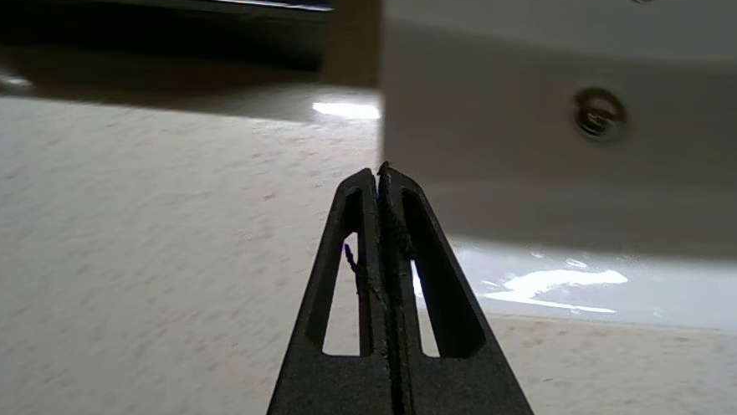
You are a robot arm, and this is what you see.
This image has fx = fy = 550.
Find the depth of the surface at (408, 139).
49.8 centimeters.
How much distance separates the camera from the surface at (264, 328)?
31.0 centimeters.
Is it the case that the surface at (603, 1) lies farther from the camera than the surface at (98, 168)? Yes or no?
Yes.
